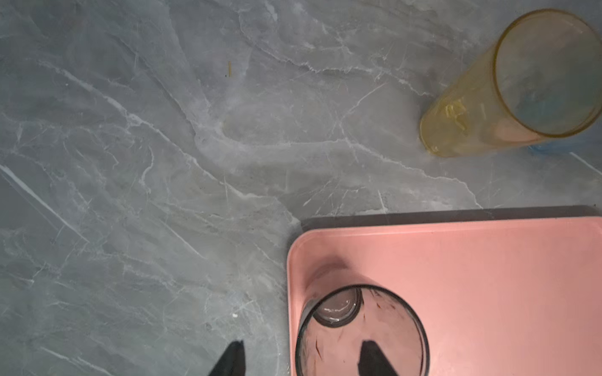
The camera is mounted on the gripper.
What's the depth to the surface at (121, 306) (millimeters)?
310 millimeters.
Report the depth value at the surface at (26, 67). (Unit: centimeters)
33.2 centimeters.
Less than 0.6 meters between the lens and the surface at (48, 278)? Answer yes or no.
Yes.
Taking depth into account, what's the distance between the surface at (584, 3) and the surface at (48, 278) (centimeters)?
69.2 centimeters.
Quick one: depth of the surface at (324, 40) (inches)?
13.3 inches.
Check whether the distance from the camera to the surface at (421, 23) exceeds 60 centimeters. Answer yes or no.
No.
